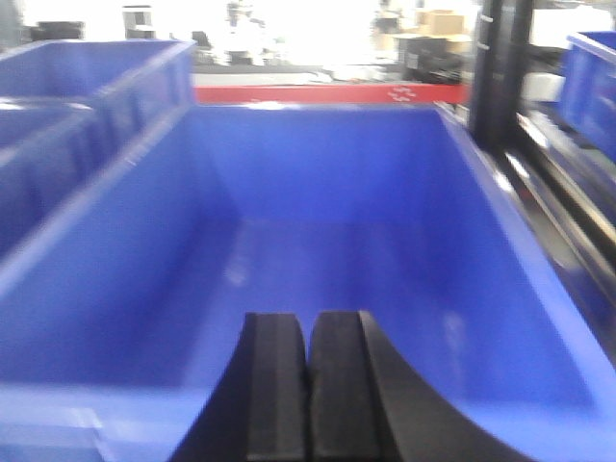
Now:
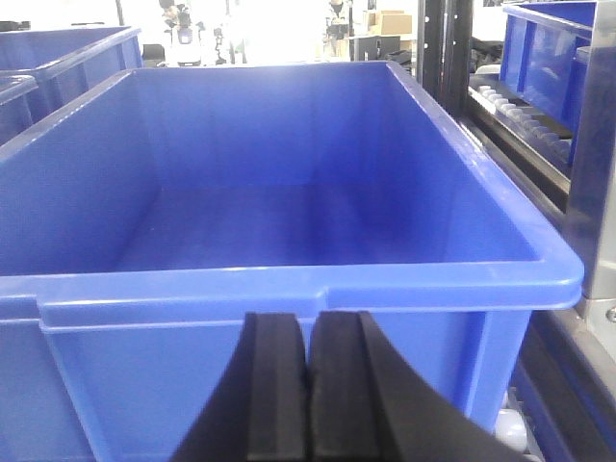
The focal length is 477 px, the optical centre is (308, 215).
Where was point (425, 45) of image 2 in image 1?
[478, 73]
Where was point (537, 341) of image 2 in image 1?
hidden
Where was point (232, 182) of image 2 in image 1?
[275, 216]
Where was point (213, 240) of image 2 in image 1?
[254, 282]
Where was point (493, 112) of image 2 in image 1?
[545, 147]
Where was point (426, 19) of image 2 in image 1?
[480, 46]
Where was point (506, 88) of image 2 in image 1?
[563, 117]
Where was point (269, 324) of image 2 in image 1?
on the gripper
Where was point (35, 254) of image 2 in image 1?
[90, 313]
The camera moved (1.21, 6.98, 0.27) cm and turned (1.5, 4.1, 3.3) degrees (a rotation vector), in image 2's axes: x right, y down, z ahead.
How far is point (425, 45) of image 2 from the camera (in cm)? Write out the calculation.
In image 1: (478, 73)
Lens distortion: small
Without the rotation = (478, 73) rotated by (-1.5, -4.1, -3.3) degrees = (432, 81)
Shift in y = 81 − 45 = 36 px
Pixels from centre = 81 − 215 = -134 px
Depth = (focal length × move down − pixels from centre × move ahead) / shift = (477 × 6.98 − (-134) × 0.27) / 36 = (3329.46 − (-36.18)) / 36 = 3365.64 / 36 = 93.5 cm
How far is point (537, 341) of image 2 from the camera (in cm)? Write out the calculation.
In image 1: hidden, so can't triangulate
Depth ≈ 42.2 cm
